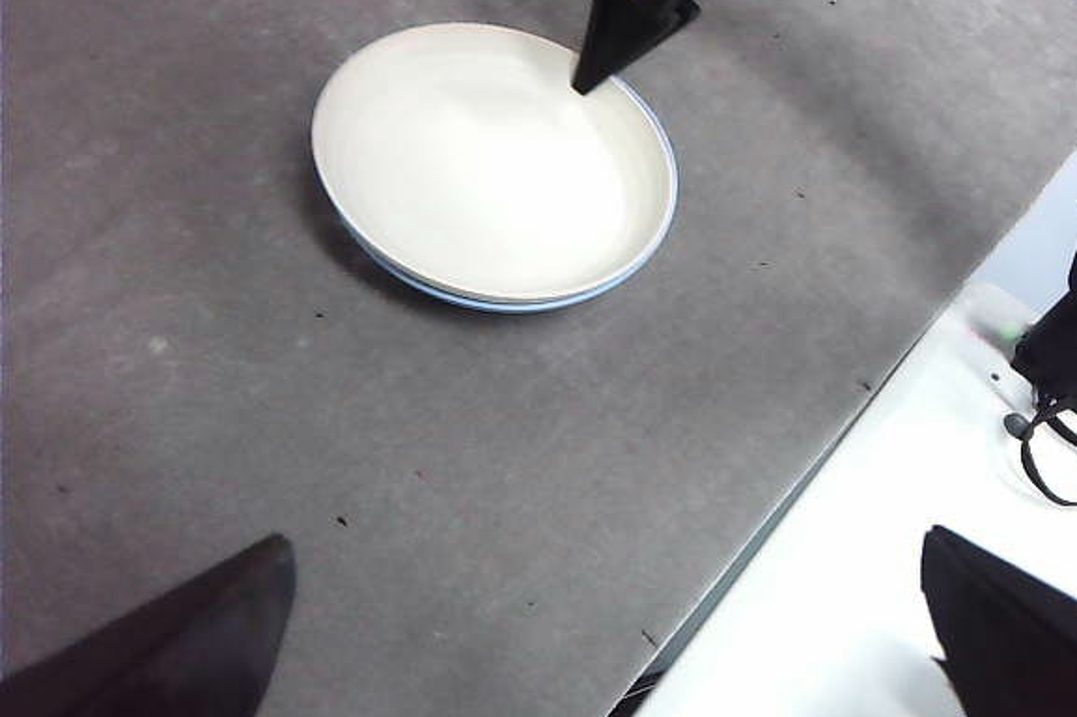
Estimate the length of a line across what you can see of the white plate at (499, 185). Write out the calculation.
True size ≈ 21.7 cm
Opposite edges: (316, 108), (669, 221)
Apparent size = √((669 - 316)² + (221 - 108)²) = 371 px
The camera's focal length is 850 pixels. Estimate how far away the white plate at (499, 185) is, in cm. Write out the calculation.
Distance from the camera = focal length × true size / apparent size = 850 × 21.7 / 371 = 49.7 cm
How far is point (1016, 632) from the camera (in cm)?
9.5
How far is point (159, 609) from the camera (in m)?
0.098
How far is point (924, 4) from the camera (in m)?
0.808
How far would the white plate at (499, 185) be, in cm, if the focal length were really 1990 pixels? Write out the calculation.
Distance from the camera = focal length × true size / apparent size = 1990 × 21.7 / 371 = 116.4 cm
